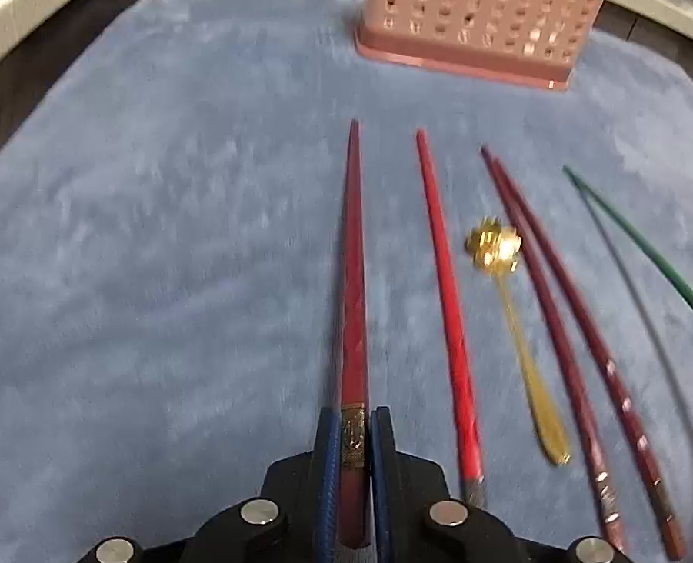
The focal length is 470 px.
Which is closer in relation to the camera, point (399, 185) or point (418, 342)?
point (418, 342)

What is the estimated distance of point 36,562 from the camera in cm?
12.1

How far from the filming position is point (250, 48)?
1.073 feet

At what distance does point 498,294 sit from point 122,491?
18.1cm

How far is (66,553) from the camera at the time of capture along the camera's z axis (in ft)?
0.41

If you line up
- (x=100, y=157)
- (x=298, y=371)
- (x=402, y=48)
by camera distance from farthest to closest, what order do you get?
1. (x=402, y=48)
2. (x=100, y=157)
3. (x=298, y=371)

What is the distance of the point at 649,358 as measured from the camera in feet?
0.67

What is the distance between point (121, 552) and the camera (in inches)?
2.36

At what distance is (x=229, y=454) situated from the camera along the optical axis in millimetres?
158

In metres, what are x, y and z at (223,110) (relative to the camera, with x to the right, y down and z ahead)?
(-0.076, -0.107, 0.274)

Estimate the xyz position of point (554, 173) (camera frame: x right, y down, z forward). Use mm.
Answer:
(134, -70, 279)

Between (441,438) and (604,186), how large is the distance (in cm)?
21.5

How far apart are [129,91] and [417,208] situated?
210 mm

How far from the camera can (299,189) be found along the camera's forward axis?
239mm

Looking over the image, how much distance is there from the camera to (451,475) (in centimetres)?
16.2

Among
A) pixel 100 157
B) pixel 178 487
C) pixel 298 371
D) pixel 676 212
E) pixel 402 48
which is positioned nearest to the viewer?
pixel 178 487

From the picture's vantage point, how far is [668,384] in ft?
0.64

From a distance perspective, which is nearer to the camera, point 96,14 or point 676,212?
point 676,212

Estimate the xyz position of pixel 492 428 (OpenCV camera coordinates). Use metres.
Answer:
(0.058, 0.058, 0.175)

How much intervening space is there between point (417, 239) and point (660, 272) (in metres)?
0.16

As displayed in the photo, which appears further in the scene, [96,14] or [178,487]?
[96,14]

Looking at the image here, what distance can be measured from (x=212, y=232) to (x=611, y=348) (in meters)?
0.20

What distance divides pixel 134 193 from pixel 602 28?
823 millimetres
